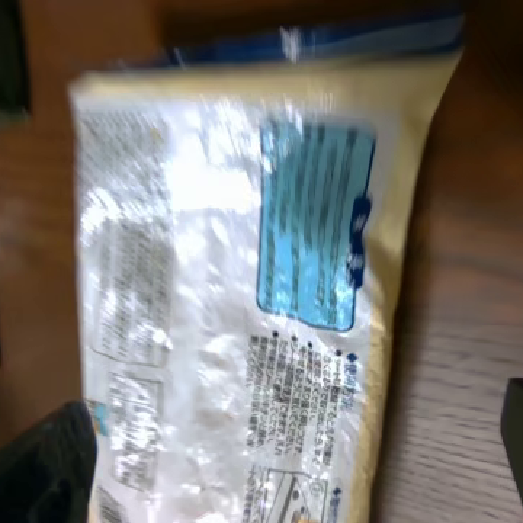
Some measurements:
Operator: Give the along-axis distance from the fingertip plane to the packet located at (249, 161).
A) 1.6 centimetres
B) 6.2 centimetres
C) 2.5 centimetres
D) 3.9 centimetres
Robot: B)
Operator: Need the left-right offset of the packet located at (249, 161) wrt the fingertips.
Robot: Left 1.0 centimetres.
